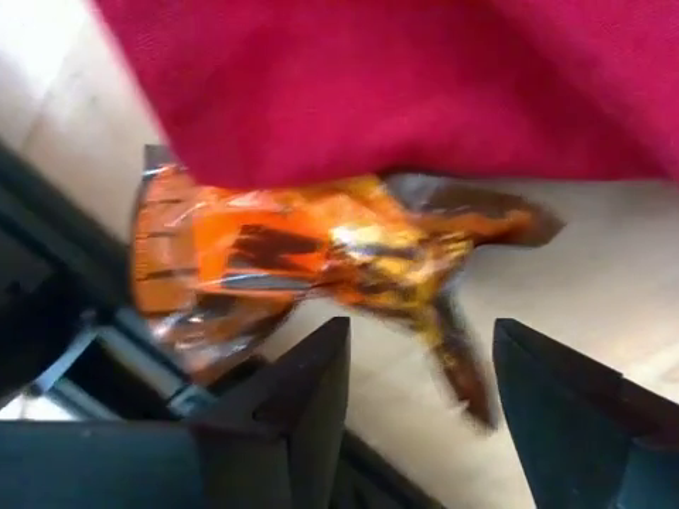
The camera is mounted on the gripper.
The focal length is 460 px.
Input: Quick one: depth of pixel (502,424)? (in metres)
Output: The camera is 0.166 metres from pixel (502,424).
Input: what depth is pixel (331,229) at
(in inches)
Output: I'd estimate 4.2 inches.
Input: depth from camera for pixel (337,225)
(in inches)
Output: Somewhere near 4.2 inches.
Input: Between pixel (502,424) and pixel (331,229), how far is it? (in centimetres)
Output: I'd say 11.0 centimetres.
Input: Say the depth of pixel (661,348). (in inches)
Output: Pixel (661,348) sits about 5.5 inches away.
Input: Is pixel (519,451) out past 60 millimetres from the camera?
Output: yes
